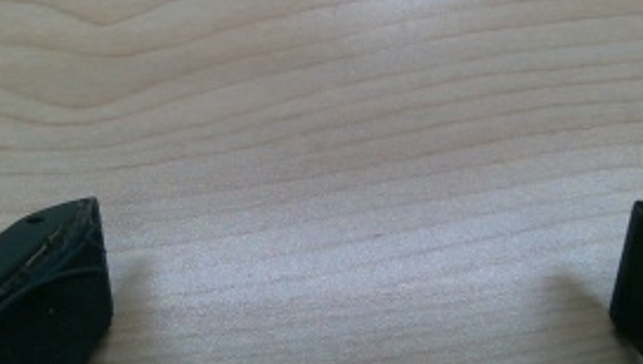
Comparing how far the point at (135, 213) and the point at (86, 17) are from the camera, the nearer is the point at (135, 213).
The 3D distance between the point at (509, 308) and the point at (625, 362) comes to 2.2 cm.
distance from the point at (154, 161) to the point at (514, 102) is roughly 8.0 cm
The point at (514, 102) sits 11.8 cm from the camera.
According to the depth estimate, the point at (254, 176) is 10.8 cm from the camera.
